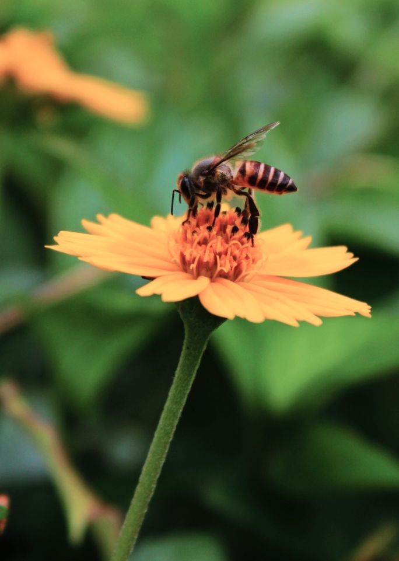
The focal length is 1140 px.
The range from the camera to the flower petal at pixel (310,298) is 10.2 cm.
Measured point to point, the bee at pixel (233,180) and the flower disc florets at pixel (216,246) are 1.4 cm apart.
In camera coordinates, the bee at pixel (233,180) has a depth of 12.1 cm.
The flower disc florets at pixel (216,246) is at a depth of 11.0 cm.
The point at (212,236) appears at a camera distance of 11.2 cm.
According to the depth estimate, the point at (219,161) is 12.1 cm from the camera.
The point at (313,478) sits 14.7 cm from the camera.
